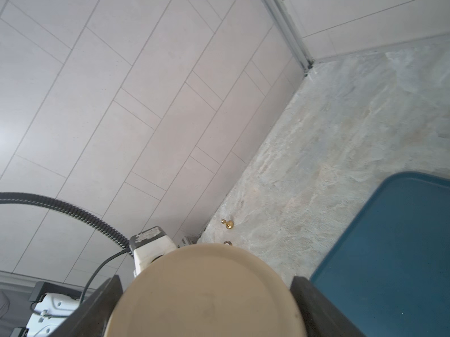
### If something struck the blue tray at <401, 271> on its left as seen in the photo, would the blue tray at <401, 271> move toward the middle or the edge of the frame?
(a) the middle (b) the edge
b

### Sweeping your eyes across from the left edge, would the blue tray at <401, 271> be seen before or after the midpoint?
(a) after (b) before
a

